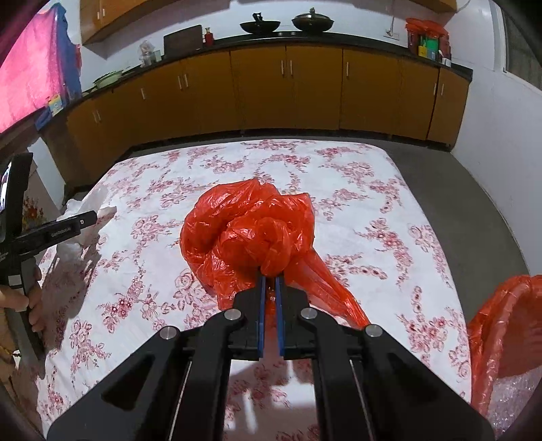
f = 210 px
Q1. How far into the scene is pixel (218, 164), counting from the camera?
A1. ~11.4 inches.

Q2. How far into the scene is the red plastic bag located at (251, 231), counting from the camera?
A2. ~4.1 inches.

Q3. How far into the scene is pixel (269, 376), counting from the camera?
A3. ~4.2 inches.

